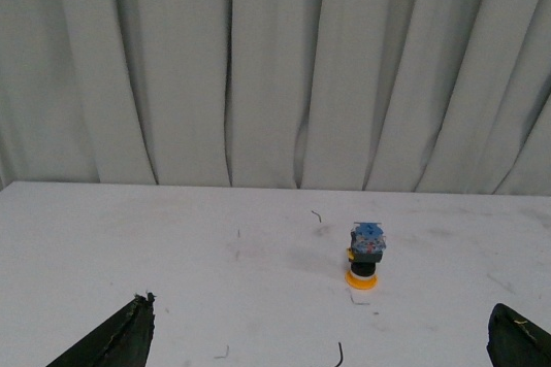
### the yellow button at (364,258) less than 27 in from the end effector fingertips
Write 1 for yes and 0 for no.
1

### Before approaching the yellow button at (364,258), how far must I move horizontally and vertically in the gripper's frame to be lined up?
3.5 in right; 8.3 in down

